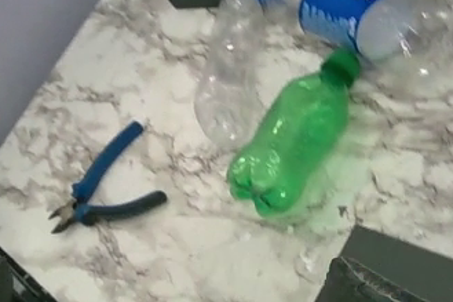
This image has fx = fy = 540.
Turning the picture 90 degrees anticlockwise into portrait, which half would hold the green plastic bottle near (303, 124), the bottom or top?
top
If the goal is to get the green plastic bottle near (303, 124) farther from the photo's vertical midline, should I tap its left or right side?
left
